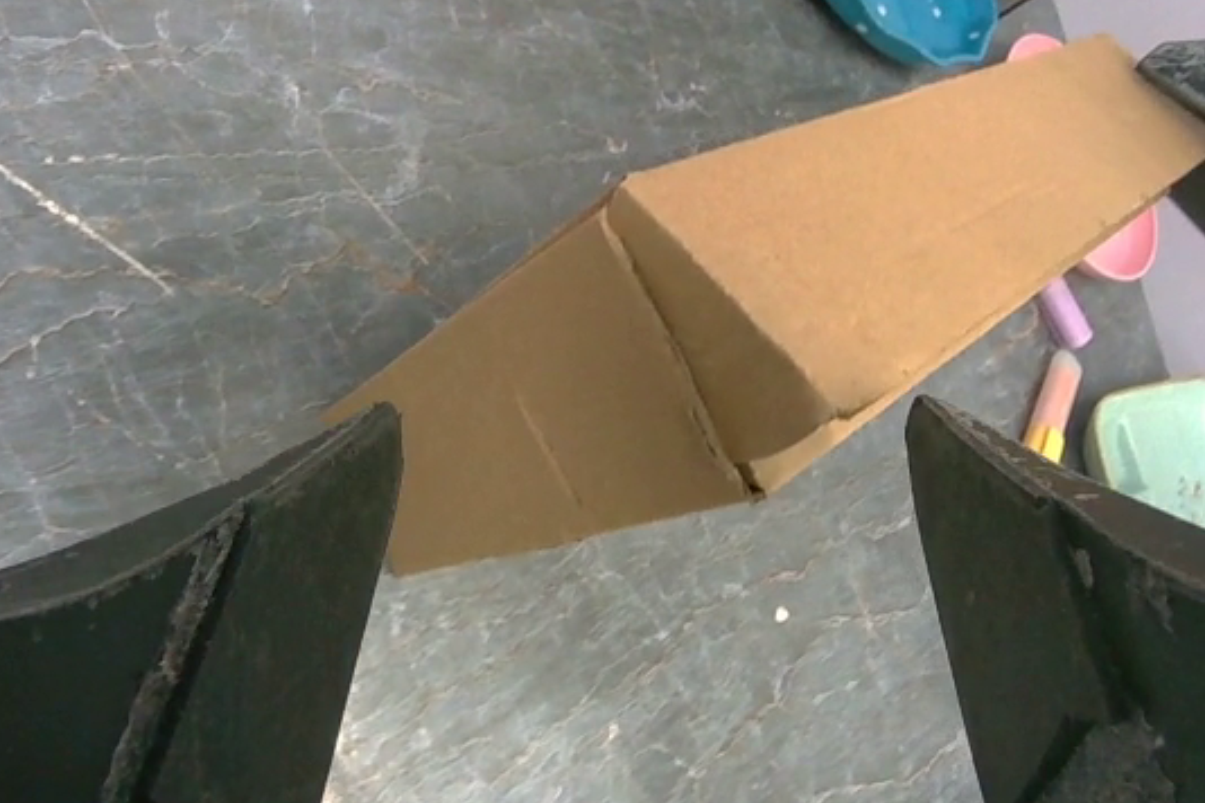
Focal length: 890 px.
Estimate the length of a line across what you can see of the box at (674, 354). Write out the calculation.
Real size: about 29.6 cm
Opposite edges: (391, 569), (1093, 38)
Size in the image = sqrt((1093 - 391)^2 + (569 - 38)^2) = 880 px
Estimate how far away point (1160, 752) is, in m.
0.07
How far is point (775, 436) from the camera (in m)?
0.15
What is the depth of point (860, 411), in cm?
14.7
